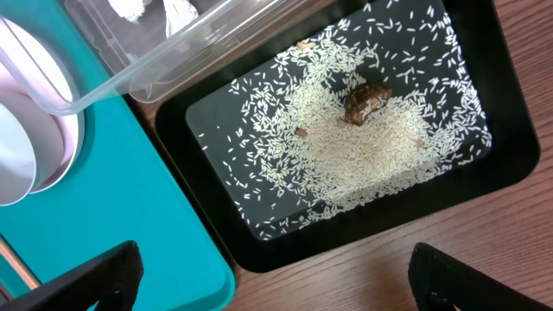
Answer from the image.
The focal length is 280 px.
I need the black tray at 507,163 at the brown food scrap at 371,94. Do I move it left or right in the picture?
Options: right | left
left
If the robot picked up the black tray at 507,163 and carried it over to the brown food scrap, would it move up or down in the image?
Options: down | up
up
